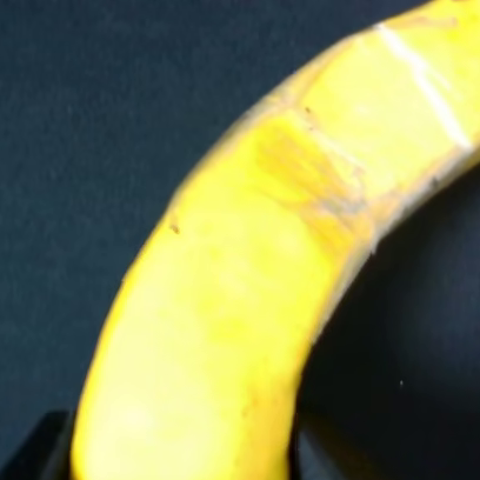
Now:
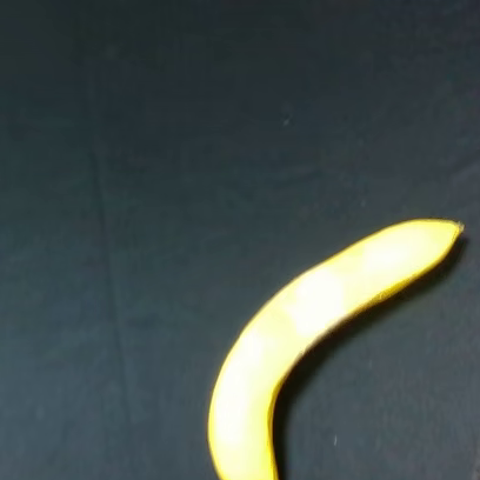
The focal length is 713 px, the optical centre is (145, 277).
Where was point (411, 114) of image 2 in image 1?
out of view
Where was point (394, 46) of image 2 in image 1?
out of view
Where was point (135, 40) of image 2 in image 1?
out of view
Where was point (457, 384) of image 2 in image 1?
out of view
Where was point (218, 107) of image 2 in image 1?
out of view
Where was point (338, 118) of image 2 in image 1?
out of view
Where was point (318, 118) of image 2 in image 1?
out of view
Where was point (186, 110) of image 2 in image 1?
out of view
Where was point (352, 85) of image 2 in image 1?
out of view
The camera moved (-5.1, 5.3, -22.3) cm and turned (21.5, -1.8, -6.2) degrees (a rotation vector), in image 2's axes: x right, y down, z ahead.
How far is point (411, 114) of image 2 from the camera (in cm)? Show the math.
Match in image 1: out of view, so can't triangulate
Estimated depth ≈ 42.7 cm
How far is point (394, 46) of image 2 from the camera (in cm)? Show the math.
Match in image 1: out of view, so can't triangulate
Estimated depth ≈ 44.4 cm
